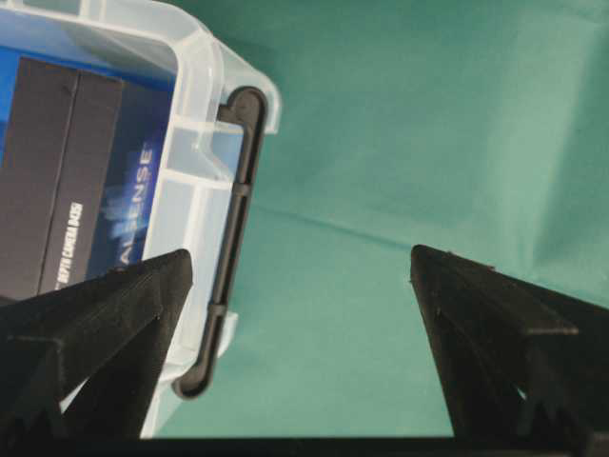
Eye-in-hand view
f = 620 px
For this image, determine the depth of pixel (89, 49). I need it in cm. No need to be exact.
31 centimetres
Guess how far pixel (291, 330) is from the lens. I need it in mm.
407 millimetres
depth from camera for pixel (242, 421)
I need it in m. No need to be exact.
0.42 metres
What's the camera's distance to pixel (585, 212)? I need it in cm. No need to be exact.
37 centimetres
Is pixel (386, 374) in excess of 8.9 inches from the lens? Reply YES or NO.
YES
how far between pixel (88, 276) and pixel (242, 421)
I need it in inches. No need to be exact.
7 inches
